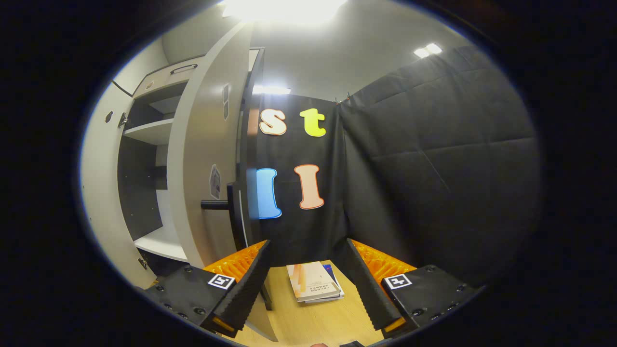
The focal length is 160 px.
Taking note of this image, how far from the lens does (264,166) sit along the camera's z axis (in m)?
0.817

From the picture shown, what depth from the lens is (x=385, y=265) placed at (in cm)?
8.8

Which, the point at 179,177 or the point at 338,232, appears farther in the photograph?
the point at 338,232

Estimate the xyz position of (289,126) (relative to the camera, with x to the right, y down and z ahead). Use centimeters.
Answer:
(-12.6, -37.2, 93.9)

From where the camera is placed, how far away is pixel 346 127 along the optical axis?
3.452ft

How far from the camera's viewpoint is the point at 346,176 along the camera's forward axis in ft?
3.311

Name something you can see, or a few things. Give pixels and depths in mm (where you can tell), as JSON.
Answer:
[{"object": "tabletop", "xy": [332, 323]}, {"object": "dark bar handle", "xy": [232, 210], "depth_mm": 113}]

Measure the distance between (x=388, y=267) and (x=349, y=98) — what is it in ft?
4.030

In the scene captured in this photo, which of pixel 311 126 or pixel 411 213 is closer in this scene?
pixel 411 213

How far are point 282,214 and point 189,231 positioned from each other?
774 mm

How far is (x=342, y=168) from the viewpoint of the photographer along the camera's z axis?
3.424 feet

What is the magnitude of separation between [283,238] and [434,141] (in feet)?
3.155

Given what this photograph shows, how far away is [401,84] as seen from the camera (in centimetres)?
57.4

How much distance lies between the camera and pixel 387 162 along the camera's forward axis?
0.729 meters

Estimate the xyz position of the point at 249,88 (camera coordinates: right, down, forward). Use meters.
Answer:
(-0.147, -0.251, 0.301)

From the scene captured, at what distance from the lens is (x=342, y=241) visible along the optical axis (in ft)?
3.117

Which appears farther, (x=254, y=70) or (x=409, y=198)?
(x=409, y=198)

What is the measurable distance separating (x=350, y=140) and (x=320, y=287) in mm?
998
